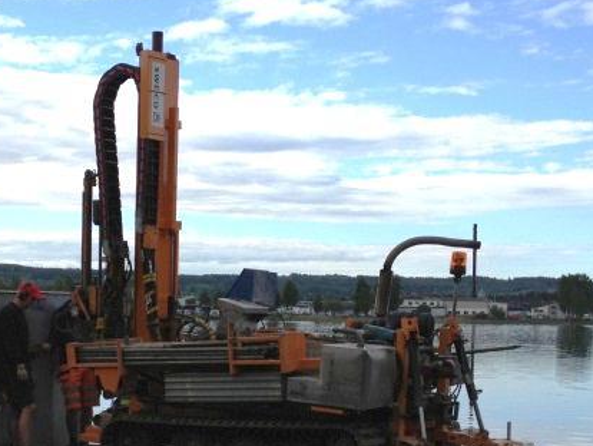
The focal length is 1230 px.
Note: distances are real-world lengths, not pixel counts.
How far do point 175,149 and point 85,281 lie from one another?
77.1 inches

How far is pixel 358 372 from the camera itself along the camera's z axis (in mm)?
11481

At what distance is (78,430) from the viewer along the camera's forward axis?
14.5 metres

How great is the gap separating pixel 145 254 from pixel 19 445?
8.98 feet

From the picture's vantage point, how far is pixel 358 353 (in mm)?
11538

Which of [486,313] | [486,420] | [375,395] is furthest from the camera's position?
[486,420]

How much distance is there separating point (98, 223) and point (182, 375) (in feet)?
10.5

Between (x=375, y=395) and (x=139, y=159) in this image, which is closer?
(x=375, y=395)

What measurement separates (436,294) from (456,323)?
142 centimetres

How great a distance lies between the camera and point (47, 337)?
1429 centimetres

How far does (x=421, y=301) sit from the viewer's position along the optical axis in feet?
45.2

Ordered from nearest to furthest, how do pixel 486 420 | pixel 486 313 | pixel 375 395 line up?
pixel 375 395 < pixel 486 313 < pixel 486 420

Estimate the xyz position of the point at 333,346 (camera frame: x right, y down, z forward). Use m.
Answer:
(0.35, 1.17, 11.72)

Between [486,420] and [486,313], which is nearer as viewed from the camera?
[486,313]

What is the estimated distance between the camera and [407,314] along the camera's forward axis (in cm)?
1268

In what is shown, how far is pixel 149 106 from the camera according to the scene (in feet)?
48.3

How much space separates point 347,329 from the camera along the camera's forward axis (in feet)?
41.7

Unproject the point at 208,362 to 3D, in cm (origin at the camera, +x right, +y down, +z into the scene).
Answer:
(-88, 139, 1223)

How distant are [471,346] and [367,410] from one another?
6.53 feet

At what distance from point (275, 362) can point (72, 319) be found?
3641mm

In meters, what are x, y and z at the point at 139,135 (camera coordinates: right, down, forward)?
(-1.87, -1.04, 14.66)

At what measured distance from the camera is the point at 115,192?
14.8 metres
